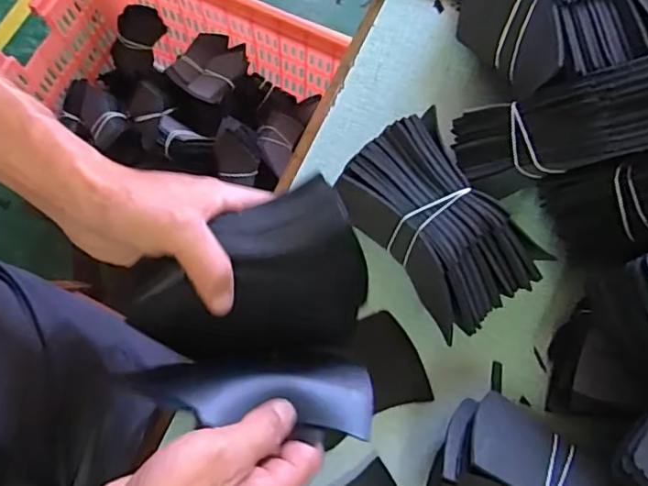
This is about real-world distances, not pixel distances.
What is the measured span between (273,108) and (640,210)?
84.6cm

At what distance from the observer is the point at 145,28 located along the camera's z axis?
1153 millimetres

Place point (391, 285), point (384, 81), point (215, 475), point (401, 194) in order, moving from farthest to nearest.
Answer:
1. point (384, 81)
2. point (391, 285)
3. point (401, 194)
4. point (215, 475)

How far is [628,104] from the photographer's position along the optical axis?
1.214 feet

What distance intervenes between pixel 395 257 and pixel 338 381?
5.08 inches

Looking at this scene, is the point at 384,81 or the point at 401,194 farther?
the point at 384,81

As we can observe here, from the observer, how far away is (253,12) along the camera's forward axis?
3.349 ft

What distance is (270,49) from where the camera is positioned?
110.1 cm

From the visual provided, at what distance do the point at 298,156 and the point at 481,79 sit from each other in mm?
169

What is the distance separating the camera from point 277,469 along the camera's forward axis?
303 mm

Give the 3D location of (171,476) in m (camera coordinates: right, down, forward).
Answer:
(-0.071, 0.108, 0.261)

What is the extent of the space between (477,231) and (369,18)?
24.7 centimetres

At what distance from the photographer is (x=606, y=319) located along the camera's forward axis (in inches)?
15.76

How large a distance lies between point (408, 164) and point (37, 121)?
0.774ft

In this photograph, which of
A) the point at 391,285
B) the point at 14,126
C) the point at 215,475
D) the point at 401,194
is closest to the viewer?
the point at 215,475

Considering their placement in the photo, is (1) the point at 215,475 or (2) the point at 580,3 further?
(2) the point at 580,3

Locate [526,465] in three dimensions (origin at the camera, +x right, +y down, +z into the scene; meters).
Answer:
(0.126, 0.138, 0.362)

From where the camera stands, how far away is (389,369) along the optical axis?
44.0 cm

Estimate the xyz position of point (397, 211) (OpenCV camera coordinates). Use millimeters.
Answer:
(50, -22, 391)

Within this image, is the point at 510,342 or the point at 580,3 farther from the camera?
the point at 510,342

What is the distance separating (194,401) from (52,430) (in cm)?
11.9

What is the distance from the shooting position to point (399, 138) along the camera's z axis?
398mm

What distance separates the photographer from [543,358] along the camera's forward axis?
1.463ft
